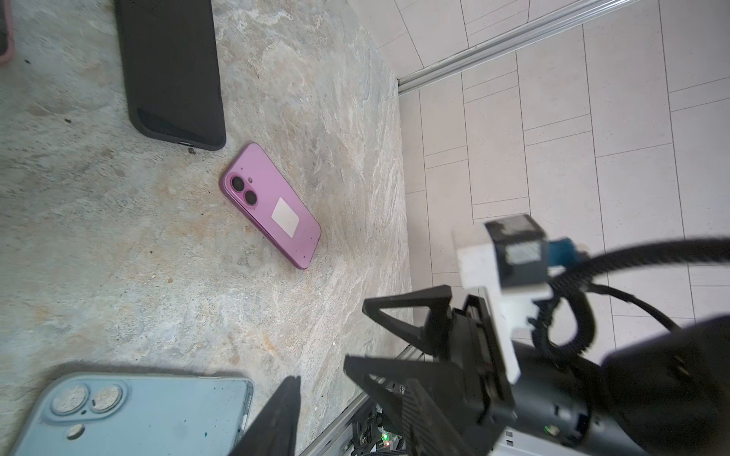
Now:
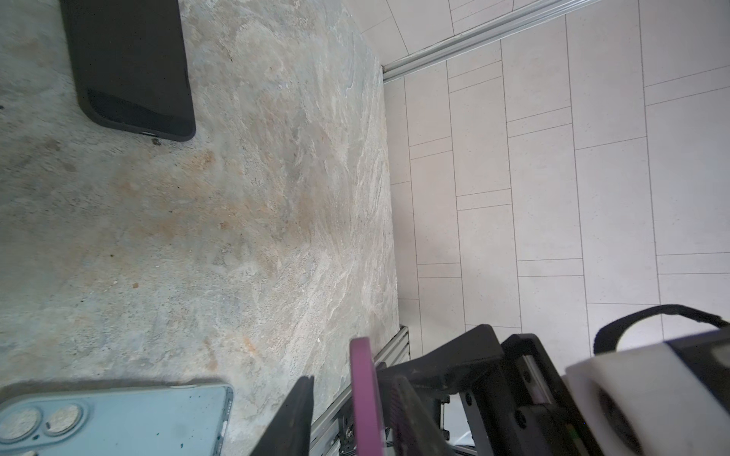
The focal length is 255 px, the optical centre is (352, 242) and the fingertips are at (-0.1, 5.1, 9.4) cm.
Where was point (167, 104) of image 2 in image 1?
[202, 117]
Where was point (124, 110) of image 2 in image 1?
[166, 123]
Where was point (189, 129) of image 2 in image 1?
[220, 140]
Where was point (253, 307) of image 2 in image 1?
[273, 307]
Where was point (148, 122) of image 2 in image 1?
[185, 133]
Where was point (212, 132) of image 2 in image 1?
[240, 142]
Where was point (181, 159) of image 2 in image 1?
[212, 166]
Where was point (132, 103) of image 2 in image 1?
[173, 117]
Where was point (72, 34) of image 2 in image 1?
[126, 58]
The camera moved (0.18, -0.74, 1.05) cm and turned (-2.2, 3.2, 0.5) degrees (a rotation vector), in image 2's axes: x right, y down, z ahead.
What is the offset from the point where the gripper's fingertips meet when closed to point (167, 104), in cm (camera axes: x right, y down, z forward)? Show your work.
In image 1: (202, 117)
Lens distortion: small
Without the rotation = (202, 117) rotated by (2.2, -3.2, -0.5) degrees = (178, 101)
Parallax in x = 178 - 167 = 11 px
Pixels from centre = 178 - 352 = -174 px
Depth = (focal length * move right - pixels from centre * move ahead) / parallax = (255 * 0.18 - (-174) * 1.05) / 11 = (45.9 - (-182.7)) / 11 = 228.6 / 11 = 20.8 cm
Right of the camera: about -15.1 cm
Down from the camera: about -10.6 cm
From the fingertips = (right, down, depth) - fingertips = (-15.1, -10.6, 20.8) - (-0.1, 5.1, 9.4) = (-15.0, -15.7, 11.4) cm
Would closing now pinch that exact spot? no
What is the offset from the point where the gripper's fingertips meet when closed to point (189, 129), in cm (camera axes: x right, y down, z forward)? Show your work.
In image 1: (220, 140)
Lens distortion: small
Without the rotation = (220, 140) rotated by (2.2, -3.2, -0.5) degrees = (198, 126)
Parallax in x = 198 - 189 = 9 px, too small to triangulate
Depth by eye: about 22.3 cm
Right of the camera: about -14.2 cm
Down from the camera: about -9.3 cm
From the fingertips = (right, down, depth) - fingertips = (-14.2, -9.3, 22.3) - (-0.1, 5.1, 9.4) = (-14.1, -14.4, 12.9) cm
Would closing now pinch that exact spot? no
